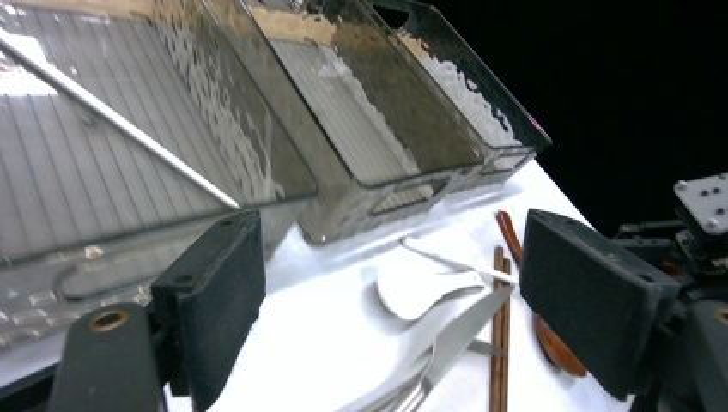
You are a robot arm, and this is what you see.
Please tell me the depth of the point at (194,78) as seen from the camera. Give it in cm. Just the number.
28.8
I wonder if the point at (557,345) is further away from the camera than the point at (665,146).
No.
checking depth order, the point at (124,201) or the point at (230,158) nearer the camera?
point at (124,201)
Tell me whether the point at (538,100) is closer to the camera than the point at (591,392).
No.
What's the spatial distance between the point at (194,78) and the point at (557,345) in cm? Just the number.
37.5
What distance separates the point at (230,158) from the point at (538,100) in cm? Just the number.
109.8
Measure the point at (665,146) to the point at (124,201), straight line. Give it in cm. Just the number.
118.7
